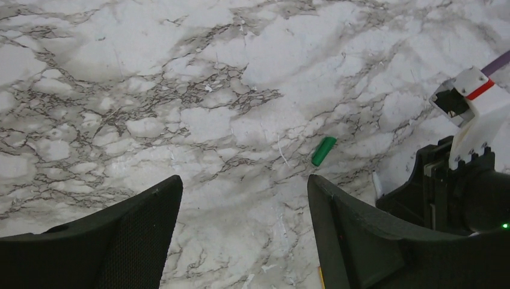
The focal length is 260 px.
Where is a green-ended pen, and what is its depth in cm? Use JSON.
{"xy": [328, 141], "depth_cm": 32.5}
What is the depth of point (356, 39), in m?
0.352
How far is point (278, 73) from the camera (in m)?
0.326
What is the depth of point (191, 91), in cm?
30.3
